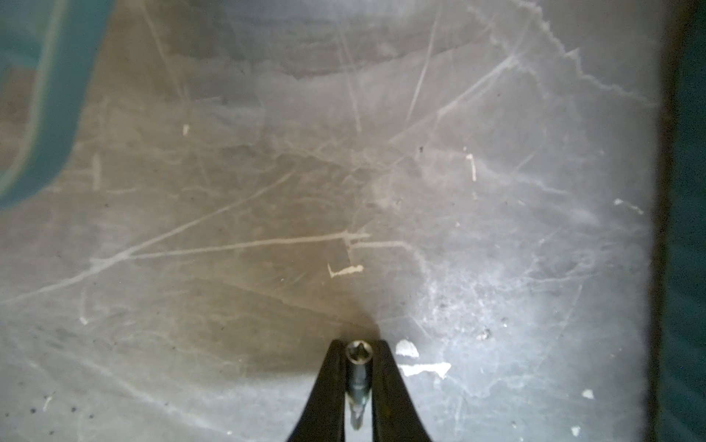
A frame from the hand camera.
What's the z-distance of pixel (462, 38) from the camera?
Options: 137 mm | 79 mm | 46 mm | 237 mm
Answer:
79 mm
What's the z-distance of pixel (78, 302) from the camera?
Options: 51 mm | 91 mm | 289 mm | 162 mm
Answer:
91 mm
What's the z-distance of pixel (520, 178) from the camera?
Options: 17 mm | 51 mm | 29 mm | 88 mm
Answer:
88 mm
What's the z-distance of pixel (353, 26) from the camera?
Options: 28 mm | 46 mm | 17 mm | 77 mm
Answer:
77 mm
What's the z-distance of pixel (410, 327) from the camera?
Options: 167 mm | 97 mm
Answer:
97 mm
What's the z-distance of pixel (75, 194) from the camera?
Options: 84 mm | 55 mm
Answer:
84 mm
